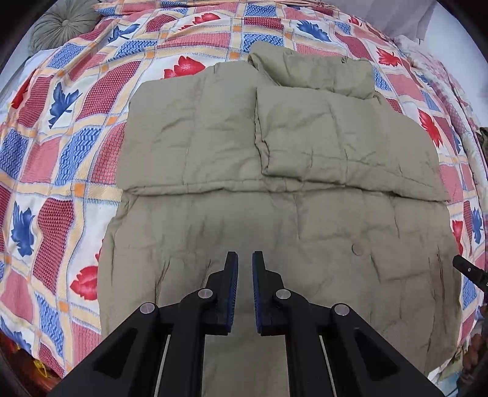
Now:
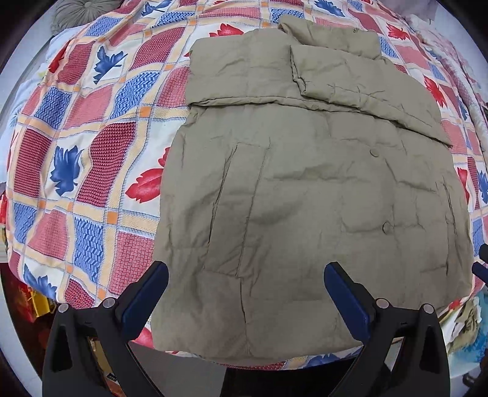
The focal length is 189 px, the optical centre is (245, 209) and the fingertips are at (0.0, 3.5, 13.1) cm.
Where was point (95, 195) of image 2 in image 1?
[46, 277]
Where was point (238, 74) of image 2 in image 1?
[178, 143]
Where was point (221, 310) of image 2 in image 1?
out of view
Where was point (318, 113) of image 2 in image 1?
[285, 196]
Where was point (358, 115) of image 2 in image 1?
[341, 193]
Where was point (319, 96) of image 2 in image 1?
[288, 174]
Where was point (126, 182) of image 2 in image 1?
[69, 274]
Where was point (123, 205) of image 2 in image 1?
[70, 298]
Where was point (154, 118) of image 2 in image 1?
[88, 199]
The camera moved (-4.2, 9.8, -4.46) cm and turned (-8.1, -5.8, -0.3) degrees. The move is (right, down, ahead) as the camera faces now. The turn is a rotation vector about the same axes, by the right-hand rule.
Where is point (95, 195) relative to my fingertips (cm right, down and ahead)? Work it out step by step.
In image 1: (46, 277)
Lens distortion: too large to triangulate
Depth ≈ 23.1 cm
Right of the camera ≈ -24.1 cm
Down from the camera ≈ -2.1 cm
From the fingertips = (right, down, depth) − fingertips = (-24.1, -2.1, 23.1) − (0.0, 3.5, 13.1) = (-24.1, -5.6, 10.0) cm
Between the fingers? no
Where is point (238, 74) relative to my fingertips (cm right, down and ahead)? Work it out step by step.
In image 1: (178, 143)
Lens distortion: too large to triangulate
Depth ≈ 22.0 cm
Right of the camera ≈ -1.1 cm
Down from the camera ≈ -19.3 cm
From the fingertips = (right, down, depth) − fingertips = (-1.1, -19.3, 22.0) − (0.0, 3.5, 13.1) = (-1.1, -22.8, 8.9) cm
Between the fingers? no
